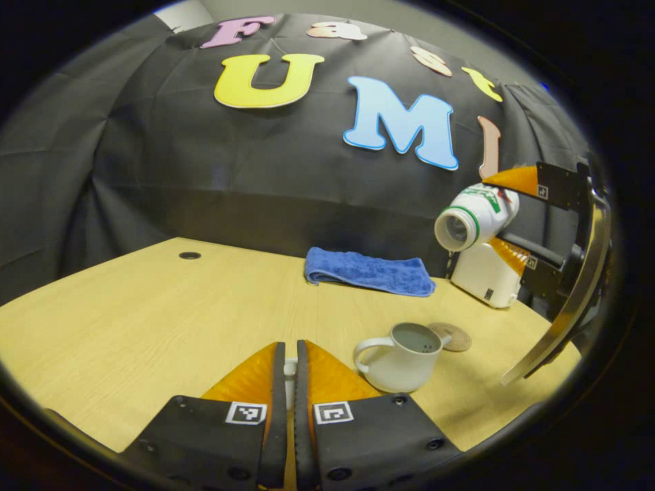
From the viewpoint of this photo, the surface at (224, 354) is 0.193 metres away.
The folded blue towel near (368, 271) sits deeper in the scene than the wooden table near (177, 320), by 0.317 metres.
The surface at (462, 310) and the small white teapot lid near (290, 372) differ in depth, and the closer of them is the small white teapot lid near (290, 372).
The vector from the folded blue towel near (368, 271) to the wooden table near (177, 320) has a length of 0.441 metres.
